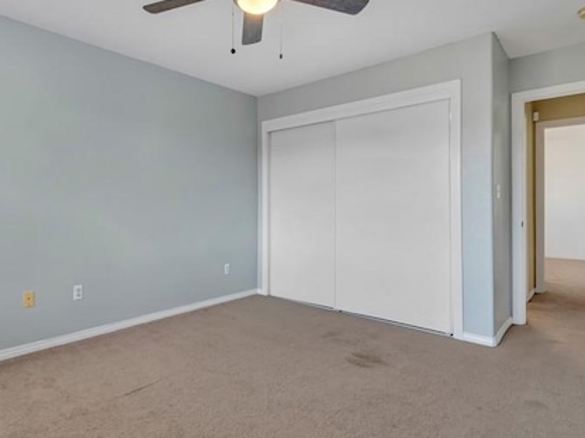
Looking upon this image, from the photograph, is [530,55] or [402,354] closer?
[402,354]

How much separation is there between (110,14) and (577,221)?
9.00m

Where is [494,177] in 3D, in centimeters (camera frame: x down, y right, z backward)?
(-34, 155, -331)

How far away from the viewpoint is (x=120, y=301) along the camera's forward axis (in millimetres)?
3145

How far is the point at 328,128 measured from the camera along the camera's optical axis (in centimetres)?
408

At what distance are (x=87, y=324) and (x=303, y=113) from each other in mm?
3004

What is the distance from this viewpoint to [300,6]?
8.14 ft

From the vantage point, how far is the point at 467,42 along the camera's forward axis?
324 cm

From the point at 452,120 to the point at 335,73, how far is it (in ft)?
3.99

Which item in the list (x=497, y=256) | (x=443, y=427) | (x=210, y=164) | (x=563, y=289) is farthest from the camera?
(x=563, y=289)

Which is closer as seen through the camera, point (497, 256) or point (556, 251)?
point (497, 256)

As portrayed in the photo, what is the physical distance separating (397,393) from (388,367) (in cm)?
38

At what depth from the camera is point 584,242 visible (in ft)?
27.2

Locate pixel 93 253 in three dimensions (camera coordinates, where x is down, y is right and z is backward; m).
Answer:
(0.29, -1.66, -2.93)

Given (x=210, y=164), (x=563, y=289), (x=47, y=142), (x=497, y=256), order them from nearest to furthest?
(x=47, y=142), (x=497, y=256), (x=210, y=164), (x=563, y=289)

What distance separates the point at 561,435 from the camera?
2.07 metres

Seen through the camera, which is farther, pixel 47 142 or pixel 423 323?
pixel 423 323

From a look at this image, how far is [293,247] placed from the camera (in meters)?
4.39

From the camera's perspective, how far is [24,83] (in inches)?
96.3

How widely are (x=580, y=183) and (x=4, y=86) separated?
9.58 m

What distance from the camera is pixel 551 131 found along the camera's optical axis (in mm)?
8048

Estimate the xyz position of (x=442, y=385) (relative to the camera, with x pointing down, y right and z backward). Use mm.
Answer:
(994, 865, -2517)

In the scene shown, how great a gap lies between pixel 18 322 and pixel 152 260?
118 cm
